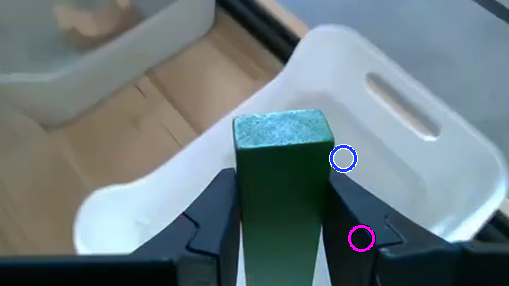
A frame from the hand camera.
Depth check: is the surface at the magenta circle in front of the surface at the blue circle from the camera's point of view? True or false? True.
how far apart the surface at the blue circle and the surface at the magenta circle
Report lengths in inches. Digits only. 8.1
